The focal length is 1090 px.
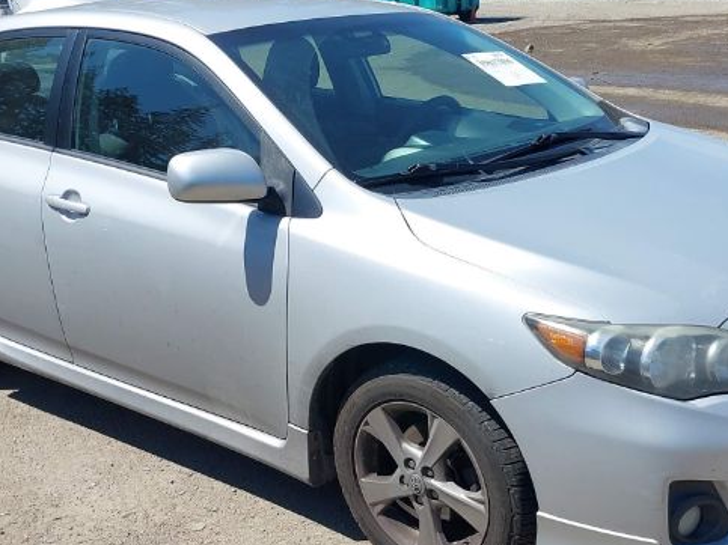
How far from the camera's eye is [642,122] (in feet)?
14.5

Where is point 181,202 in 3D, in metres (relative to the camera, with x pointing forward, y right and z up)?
(3.59, -0.59, 0.23)

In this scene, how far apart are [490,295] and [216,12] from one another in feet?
5.91

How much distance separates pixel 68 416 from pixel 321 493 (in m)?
1.39

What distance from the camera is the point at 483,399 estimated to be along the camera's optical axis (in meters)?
3.02

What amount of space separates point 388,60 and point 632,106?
8.90m

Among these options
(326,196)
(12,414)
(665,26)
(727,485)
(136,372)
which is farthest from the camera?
(665,26)

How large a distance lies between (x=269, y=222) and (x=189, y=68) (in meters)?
0.72

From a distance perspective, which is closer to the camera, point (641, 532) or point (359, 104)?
point (641, 532)

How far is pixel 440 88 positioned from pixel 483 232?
1215 millimetres

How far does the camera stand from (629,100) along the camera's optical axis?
13.1 meters

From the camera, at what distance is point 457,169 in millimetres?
3532

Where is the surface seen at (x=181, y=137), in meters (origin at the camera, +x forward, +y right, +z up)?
(3.83, -0.63, 0.47)

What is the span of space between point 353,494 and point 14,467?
162 cm

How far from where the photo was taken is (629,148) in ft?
13.0

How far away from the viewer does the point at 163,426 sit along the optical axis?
4642 millimetres

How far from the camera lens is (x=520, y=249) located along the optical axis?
119 inches

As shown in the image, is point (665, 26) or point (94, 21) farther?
point (665, 26)

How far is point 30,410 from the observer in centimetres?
490

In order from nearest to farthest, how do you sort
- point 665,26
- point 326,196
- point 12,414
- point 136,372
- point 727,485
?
point 727,485
point 326,196
point 136,372
point 12,414
point 665,26

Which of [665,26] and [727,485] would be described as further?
[665,26]

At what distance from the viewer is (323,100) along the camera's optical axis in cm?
375

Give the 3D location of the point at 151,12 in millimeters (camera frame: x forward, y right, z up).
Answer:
(4158, -792, 971)
